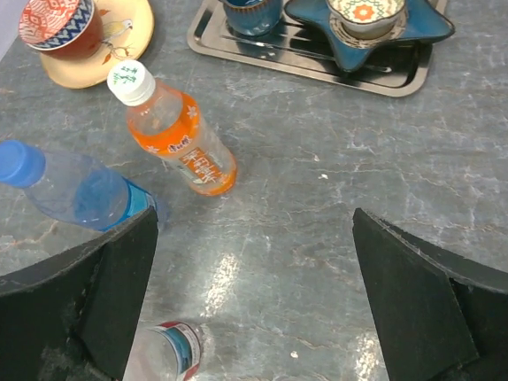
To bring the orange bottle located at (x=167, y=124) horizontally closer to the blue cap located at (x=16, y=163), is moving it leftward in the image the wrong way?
no
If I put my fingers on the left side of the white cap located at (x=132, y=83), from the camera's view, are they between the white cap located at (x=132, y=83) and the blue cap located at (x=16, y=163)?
yes
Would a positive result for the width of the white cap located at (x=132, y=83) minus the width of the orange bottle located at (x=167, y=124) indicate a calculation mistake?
yes
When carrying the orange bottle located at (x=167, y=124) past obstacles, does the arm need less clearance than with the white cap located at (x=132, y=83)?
no
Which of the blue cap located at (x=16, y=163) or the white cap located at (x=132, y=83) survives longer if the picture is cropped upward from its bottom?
the white cap
